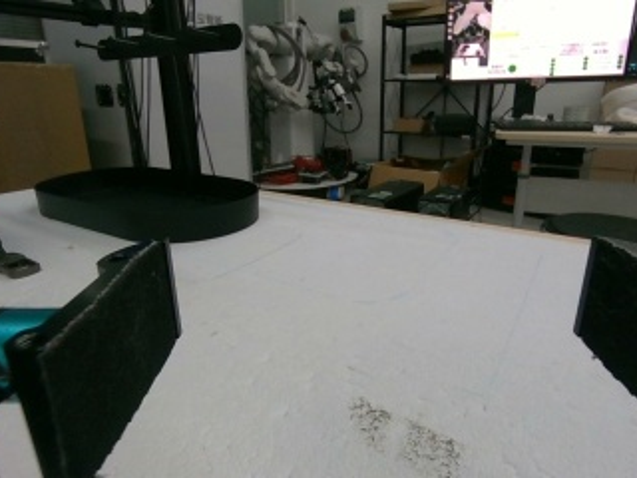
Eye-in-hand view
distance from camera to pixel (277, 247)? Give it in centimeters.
37.9
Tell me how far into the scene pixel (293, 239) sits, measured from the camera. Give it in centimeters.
40.2
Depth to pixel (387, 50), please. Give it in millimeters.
2757
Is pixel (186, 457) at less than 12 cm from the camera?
no
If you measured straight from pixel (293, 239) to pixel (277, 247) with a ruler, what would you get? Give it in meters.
0.027
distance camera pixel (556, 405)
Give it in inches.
7.2
